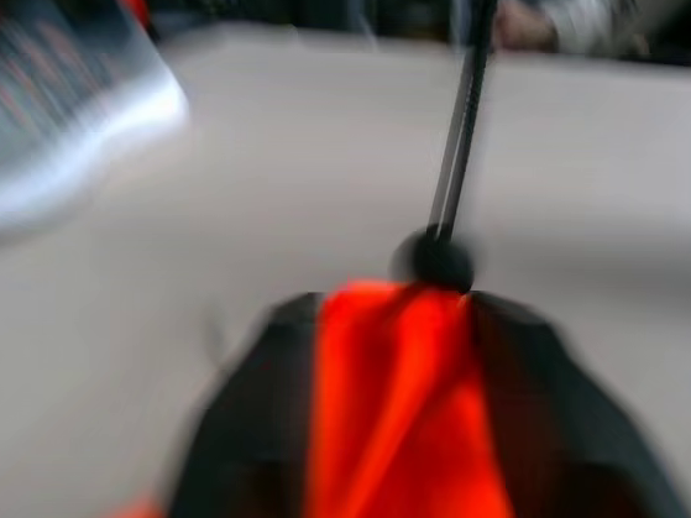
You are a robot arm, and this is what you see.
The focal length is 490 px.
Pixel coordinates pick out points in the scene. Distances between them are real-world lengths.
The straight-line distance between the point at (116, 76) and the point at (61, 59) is 4.2 cm.
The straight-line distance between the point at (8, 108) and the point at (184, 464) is 37.4 cm.
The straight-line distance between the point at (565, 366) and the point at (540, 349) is 0.4 cm.
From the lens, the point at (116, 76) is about 39.6 cm away.
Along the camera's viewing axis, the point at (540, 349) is 7.7 cm out.
